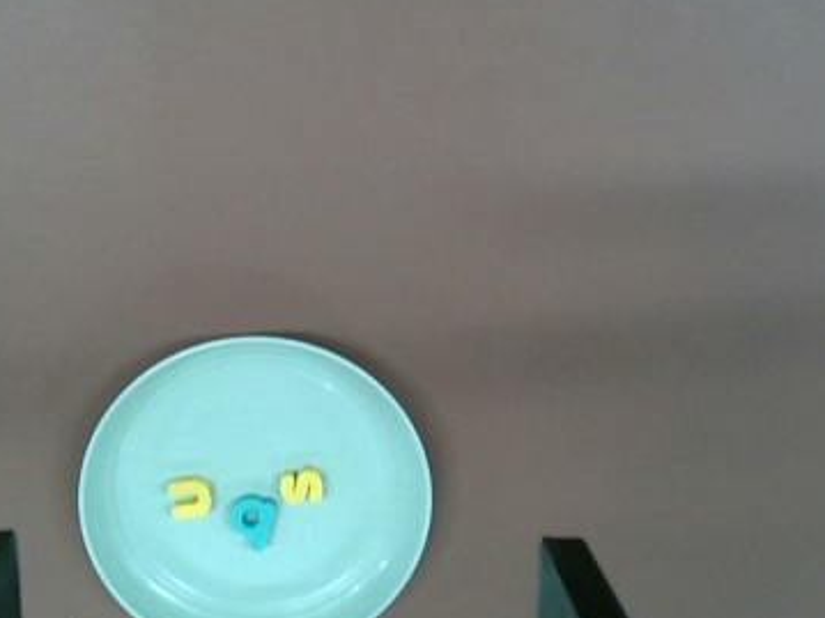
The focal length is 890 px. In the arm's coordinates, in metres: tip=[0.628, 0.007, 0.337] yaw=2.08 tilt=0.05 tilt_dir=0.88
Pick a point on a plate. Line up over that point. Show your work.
Plate: at (256, 481)
Where the gripper would land: (308, 242)
Error right in the image ≈ -0.033 m
Error up in the image ≈ -0.141 m
Image right, in the arm's axes = (cos(yaw), sin(yaw)) = (cos(2.08), sin(2.08)) = (-0.487, 0.873)
Image up, in the arm's axes = (-sin(yaw), cos(yaw)) = (-0.873, -0.487)
Move = error right * image right + error up * image up = -0.033 * (-0.487, 0.873) + (-0.141) * (-0.873, -0.487) = (0.139, 0.040) m
Target = tip + move = (0.628, 0.007) + (0.139, 0.040) = (0.767, 0.047) m
Distance to move = sqrt(0.139^2 + 0.040^2) = 0.145 m
Lined up to begin with (within 0.02 m)? 0.145 >= 0.02, so no
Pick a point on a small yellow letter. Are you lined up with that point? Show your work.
Small yellow letter: at (302, 483)
Where the gripper would land: (308, 242)
Error right in the image ≈ -0.006 m
Error up in the image ≈ -0.140 m
Image right, in the arm's axes = (cos(yaw), sin(yaw)) = (cos(2.08), sin(2.08)) = (-0.487, 0.873)
Image up, in the arm's axes = (-sin(yaw), cos(yaw)) = (-0.873, -0.487)
Move = error right * image right + error up * image up = -0.006 * (-0.487, 0.873) + (-0.140) * (-0.873, -0.487) = (0.125, 0.063) m
Target = tip + move = (0.628, 0.007) + (0.125, 0.063) = (0.753, 0.070) m
Distance to move = sqrt(0.125^2 + 0.063^2) = 0.140 m
Lined up (within 0.02 m)? 0.140 >= 0.02, so no
